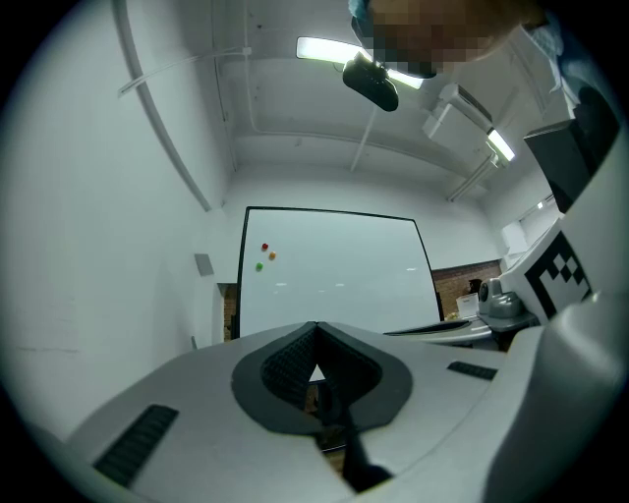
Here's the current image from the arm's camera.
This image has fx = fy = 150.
(1) If I'm looking through this camera, how far away is the spot at pixel column 434, row 169?
Solution: 2.03 m
(2) Give the pixel coordinates of the whiteboard.
Solution: column 334, row 275
(3) Please report the distance between the lens and the spot at pixel column 446, row 219.
Solution: 2.08 m
